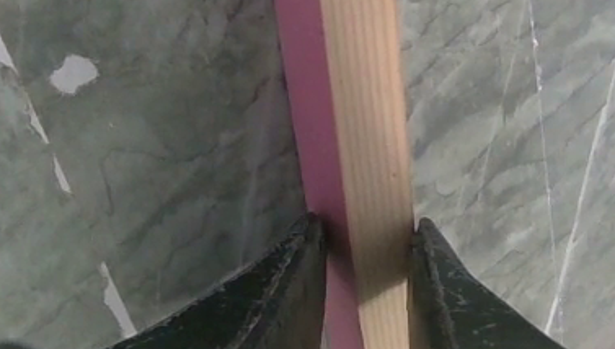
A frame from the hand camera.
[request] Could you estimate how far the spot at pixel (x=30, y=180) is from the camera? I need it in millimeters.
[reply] approximately 127 mm
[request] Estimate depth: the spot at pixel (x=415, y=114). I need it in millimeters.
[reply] approximately 160 mm
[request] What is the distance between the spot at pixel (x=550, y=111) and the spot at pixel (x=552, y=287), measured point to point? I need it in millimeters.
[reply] approximately 61 mm
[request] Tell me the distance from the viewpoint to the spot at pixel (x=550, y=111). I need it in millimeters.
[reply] approximately 181 mm
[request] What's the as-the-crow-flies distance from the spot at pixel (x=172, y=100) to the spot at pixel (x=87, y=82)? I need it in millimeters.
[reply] approximately 15 mm
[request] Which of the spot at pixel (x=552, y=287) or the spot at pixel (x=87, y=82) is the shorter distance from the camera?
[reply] the spot at pixel (x=87, y=82)
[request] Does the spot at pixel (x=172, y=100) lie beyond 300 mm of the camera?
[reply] no
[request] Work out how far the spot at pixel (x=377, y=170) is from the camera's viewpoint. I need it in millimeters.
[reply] approximately 137 mm
